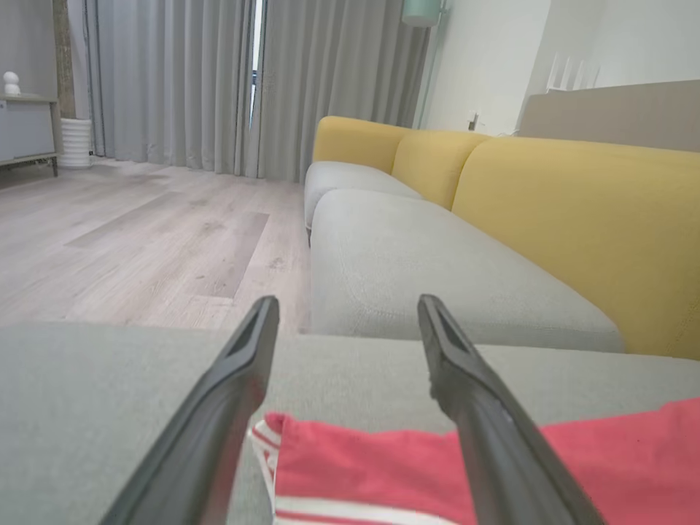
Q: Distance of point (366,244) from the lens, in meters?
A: 0.829
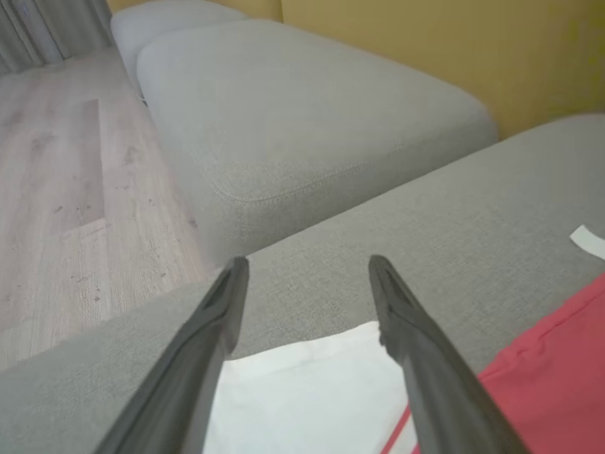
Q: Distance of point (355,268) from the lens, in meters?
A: 0.270
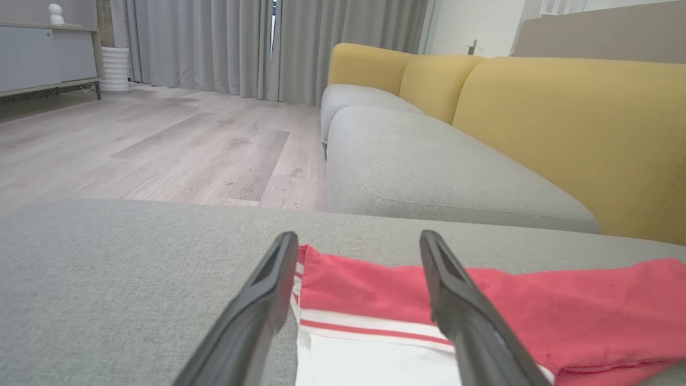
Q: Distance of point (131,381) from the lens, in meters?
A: 0.167
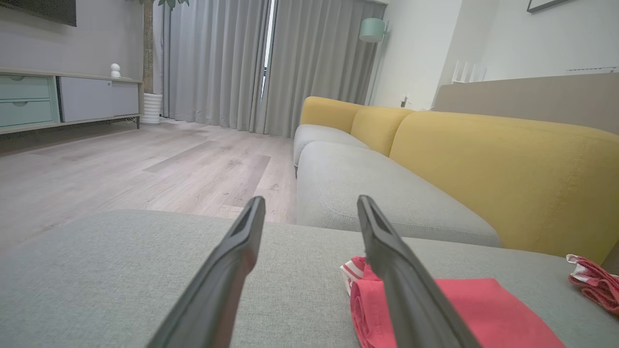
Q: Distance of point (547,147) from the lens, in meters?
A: 0.642
